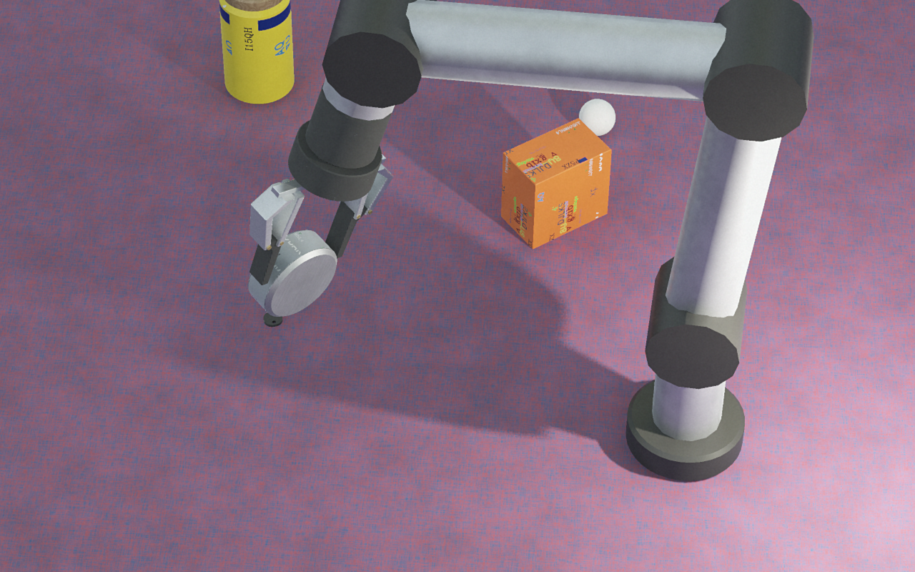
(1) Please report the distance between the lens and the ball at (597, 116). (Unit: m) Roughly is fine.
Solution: 2.9 m
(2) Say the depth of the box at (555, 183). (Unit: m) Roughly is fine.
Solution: 2.8 m
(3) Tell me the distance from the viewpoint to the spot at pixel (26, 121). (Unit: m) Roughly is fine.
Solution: 2.9 m
